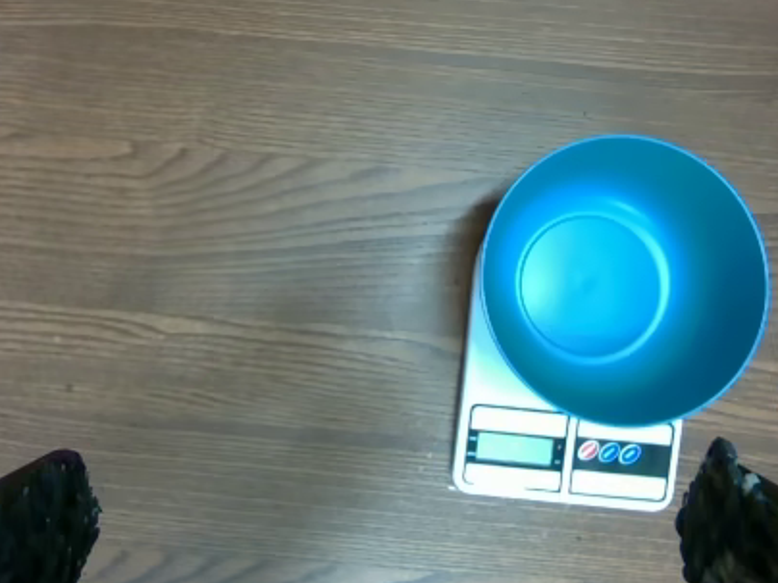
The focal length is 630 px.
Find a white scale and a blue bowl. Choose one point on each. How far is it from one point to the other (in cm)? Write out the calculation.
White scale: pixel (534, 455), depth ≈ 42.5 cm
Blue bowl: pixel (622, 262), depth ≈ 41.8 cm
Difference in the image plane ≈ 14.3 cm
Depth difference = 42.5 - 41.8 = 0.7 cm
Total distance = √(difference in the image plane² + depth difference²) = √(14.3² + 0.7²) = 14.3 cm
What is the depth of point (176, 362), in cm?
43.6
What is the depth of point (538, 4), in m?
0.48
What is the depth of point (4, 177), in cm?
44.3
